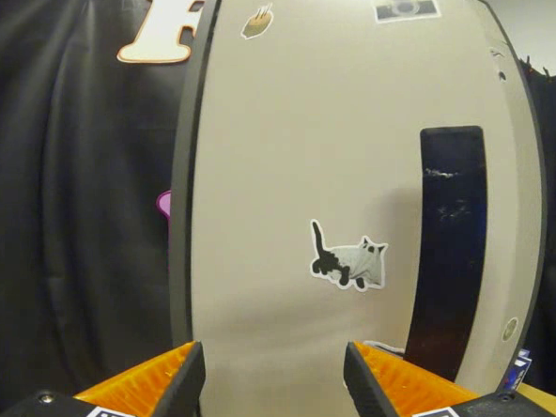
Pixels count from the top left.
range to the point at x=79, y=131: 52.3 cm
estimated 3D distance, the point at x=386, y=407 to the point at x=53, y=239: 63.5 cm
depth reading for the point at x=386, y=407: 7.6 cm
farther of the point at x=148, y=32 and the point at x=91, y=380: the point at x=148, y=32
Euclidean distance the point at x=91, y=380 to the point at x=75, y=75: 79.4 cm
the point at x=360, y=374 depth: 10.8 cm
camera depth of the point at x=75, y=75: 51.5 cm
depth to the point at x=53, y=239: 47.9 cm
